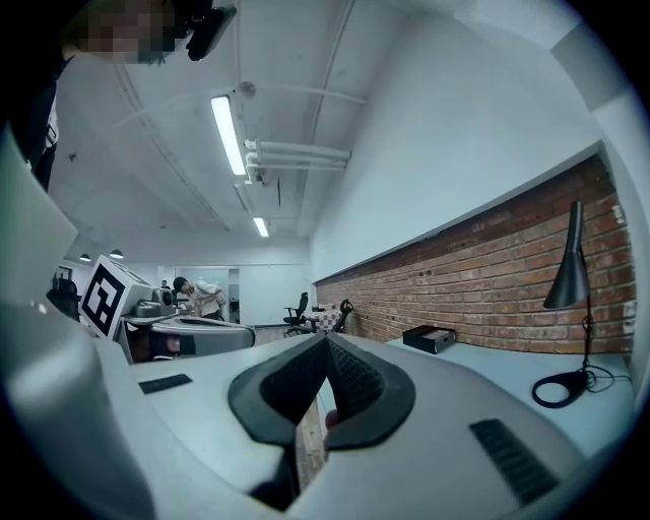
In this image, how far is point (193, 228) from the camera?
4682mm

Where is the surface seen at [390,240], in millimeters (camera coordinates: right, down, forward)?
(509, -139, 1147)

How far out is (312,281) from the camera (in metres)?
5.14

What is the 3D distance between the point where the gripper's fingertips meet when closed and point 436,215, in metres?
0.92

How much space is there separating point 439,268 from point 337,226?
177.2 centimetres

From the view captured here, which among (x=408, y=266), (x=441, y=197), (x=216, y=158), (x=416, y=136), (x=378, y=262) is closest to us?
(x=441, y=197)

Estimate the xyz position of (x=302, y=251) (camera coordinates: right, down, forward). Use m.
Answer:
(-0.874, -0.241, 5.655)

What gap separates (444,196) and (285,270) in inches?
204.28

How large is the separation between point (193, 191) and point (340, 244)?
351.4 centimetres

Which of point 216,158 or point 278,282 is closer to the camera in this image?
point 216,158

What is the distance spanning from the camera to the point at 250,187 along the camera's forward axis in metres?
2.53

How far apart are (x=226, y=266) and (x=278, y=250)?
6.493ft

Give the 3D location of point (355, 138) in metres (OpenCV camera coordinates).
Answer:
(0.384, -1.510, 1.639)

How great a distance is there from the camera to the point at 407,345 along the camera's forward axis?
2.656 feet

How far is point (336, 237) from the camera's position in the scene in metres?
2.48

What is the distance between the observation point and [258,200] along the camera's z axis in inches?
118.37

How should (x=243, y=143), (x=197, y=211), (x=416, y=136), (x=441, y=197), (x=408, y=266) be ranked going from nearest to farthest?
1. (x=441, y=197)
2. (x=416, y=136)
3. (x=408, y=266)
4. (x=243, y=143)
5. (x=197, y=211)

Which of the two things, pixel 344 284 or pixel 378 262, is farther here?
pixel 344 284

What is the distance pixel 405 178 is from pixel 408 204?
0.654 ft

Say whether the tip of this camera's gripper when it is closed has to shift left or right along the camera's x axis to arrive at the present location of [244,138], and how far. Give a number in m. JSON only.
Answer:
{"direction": "left", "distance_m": 1.204}

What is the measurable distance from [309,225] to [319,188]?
1918 mm

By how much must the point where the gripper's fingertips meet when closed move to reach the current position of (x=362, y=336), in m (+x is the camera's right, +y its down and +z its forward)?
(0.492, 0.999, 1.779)

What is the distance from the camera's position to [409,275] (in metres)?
1.11

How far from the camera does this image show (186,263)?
4.48 m

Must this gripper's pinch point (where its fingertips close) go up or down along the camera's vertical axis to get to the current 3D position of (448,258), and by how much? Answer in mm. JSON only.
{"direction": "up", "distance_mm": 49}

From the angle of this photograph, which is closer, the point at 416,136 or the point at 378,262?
the point at 416,136

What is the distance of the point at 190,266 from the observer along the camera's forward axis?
4.55 metres
